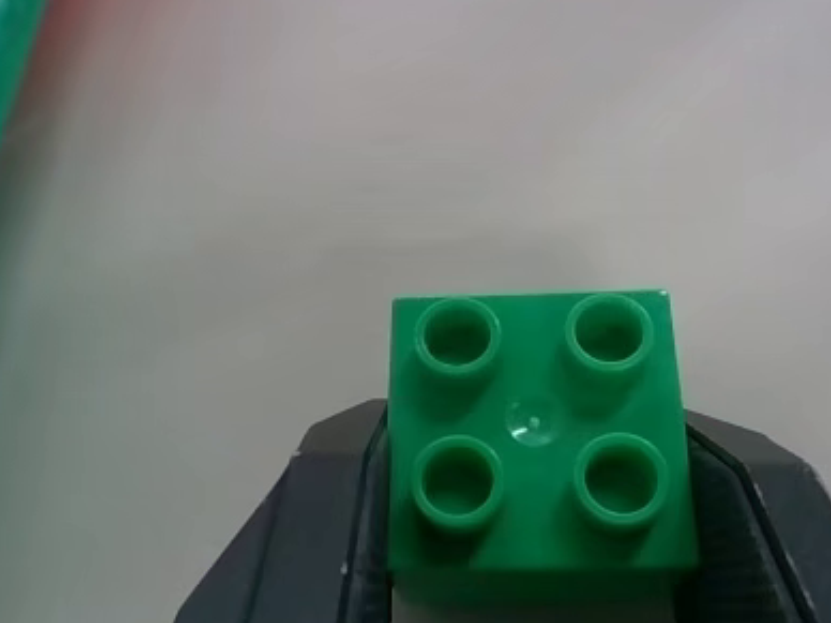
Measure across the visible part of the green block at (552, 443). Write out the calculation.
Actual size ≈ 2.9 cm
Edges: (391, 448), (687, 440)
Size in pixels = √((687 - 391)² + (448 - 440)²) = 296 px
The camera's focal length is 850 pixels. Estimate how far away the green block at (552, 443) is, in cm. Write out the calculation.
Distance = focal length · actual size / size in pixels = 850 · 2.9 / 296 = 8.3 cm
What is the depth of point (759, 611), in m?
0.07
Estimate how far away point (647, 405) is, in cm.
8.3
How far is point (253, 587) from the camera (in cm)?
6.4
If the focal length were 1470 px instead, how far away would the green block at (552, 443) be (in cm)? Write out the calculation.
Distance = focal length · actual size / size in pixels = 1470 · 2.9 / 296 = 14.4 cm
